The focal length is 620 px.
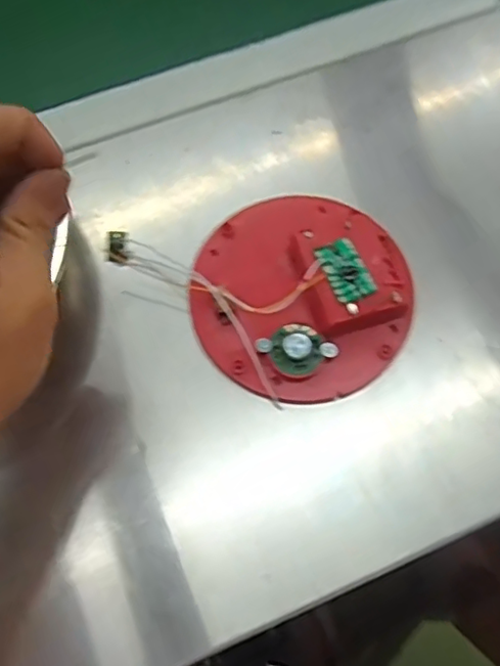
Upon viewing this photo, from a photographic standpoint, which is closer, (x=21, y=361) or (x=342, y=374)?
(x=21, y=361)

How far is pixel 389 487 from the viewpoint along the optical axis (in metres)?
0.31

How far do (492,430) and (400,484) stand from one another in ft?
0.19

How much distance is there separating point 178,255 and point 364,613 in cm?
56.5

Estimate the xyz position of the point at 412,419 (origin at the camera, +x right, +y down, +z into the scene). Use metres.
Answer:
(0.083, 0.044, 0.319)

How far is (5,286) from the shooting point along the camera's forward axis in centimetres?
22.4

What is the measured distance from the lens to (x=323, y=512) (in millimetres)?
308

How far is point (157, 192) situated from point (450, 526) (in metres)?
0.25

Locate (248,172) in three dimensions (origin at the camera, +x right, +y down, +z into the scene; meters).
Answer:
(-0.001, -0.100, 0.383)

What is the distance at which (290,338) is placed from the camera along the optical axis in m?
0.32

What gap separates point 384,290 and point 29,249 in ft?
0.59

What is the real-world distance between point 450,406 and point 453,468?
31mm

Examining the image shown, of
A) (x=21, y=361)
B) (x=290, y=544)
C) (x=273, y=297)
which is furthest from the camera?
(x=273, y=297)

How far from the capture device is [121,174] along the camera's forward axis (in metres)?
0.39

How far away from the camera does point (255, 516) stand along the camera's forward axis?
0.31m

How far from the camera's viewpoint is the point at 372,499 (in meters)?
0.31

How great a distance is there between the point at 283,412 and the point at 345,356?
0.04 m

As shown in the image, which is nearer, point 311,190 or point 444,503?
point 444,503

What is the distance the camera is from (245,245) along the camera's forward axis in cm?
35.6

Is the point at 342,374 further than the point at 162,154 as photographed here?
No

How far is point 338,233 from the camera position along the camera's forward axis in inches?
13.41

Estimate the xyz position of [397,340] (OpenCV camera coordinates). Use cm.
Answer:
(7.9, 0.4, 33.4)

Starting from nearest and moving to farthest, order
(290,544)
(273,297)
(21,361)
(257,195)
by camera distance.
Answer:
(21,361) < (290,544) < (273,297) < (257,195)
